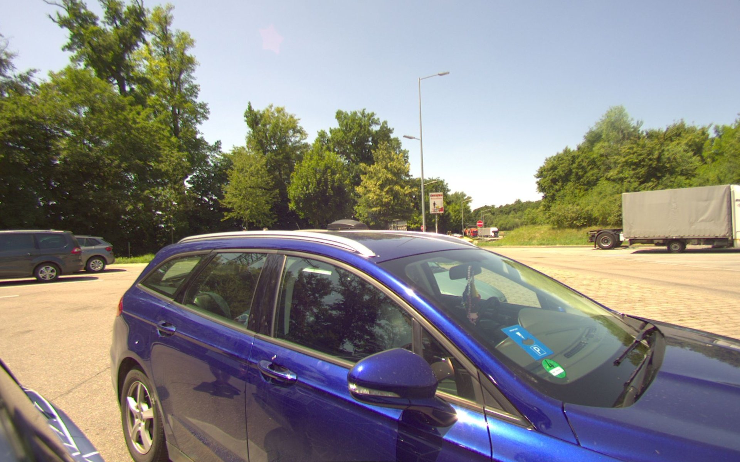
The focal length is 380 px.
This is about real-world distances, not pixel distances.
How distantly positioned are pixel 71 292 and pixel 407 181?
1821 centimetres

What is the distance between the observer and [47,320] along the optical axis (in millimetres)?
6874

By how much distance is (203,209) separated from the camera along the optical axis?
3871 cm

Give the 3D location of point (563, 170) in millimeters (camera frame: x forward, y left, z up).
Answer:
(45940, -23765, 6871)

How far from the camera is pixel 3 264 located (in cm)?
1194

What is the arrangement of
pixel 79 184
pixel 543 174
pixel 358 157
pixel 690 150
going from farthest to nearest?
1. pixel 358 157
2. pixel 543 174
3. pixel 690 150
4. pixel 79 184

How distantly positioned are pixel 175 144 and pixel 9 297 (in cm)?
2437

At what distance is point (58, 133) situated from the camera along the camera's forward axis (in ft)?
87.5

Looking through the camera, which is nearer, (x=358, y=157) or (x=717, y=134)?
(x=717, y=134)

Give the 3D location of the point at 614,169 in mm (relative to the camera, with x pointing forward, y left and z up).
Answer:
(45682, -29748, 6916)

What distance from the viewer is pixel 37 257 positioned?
12494 millimetres

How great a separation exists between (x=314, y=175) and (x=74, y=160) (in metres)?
17.7

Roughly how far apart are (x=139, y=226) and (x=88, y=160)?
27.2 ft

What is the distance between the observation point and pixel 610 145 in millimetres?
44796

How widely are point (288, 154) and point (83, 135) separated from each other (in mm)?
24818

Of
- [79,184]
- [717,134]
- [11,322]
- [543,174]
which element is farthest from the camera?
[543,174]

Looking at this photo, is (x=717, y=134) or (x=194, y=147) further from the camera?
(x=717, y=134)

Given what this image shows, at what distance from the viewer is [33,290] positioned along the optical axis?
10858 millimetres

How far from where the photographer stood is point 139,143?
26172 millimetres

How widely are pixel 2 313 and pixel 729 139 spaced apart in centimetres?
4870

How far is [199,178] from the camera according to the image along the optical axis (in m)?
38.7

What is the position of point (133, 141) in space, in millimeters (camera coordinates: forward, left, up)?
(26333, 15814, 5856)
